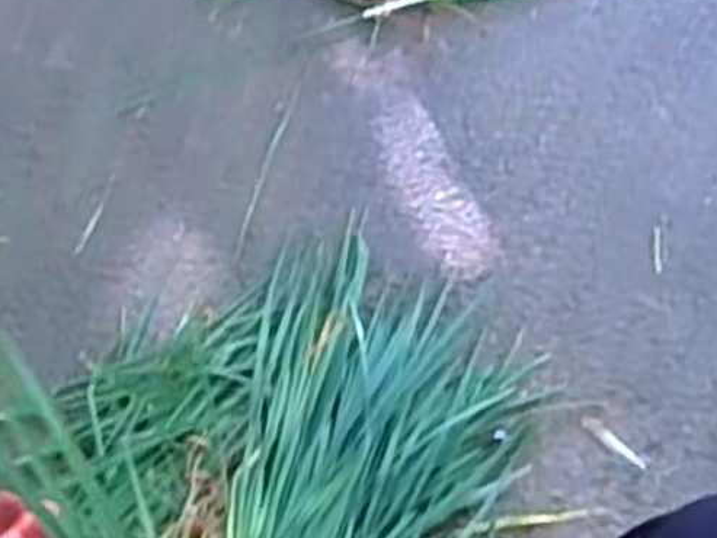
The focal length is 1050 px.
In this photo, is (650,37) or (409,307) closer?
(409,307)

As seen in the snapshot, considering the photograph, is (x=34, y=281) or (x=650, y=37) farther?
(x=650, y=37)

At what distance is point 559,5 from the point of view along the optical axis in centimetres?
119.4

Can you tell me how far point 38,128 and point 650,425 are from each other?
64.7cm

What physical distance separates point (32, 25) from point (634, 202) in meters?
0.666

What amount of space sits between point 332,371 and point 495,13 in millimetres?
494

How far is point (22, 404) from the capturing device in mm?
896

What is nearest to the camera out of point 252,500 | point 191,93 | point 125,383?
point 252,500

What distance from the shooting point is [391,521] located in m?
0.846

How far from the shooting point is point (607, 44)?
3.822ft

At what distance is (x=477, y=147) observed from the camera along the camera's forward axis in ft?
3.545

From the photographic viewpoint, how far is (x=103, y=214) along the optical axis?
100.8 cm

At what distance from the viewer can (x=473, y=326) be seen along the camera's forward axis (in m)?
0.968

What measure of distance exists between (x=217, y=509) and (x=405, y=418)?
0.580ft

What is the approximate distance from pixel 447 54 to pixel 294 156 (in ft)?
0.711

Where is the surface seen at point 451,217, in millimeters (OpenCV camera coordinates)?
(89, -51, 1034)

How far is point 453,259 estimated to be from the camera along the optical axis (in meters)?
1.009

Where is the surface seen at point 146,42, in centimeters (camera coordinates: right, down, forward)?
(-23.3, -24.8, 112.6)

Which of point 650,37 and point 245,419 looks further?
point 650,37

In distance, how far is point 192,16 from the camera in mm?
1154

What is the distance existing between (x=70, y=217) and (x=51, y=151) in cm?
8.4

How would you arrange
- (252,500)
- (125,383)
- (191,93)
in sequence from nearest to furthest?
(252,500) → (125,383) → (191,93)

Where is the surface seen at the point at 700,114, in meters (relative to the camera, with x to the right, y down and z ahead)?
(0.353, -0.163, 1.124)
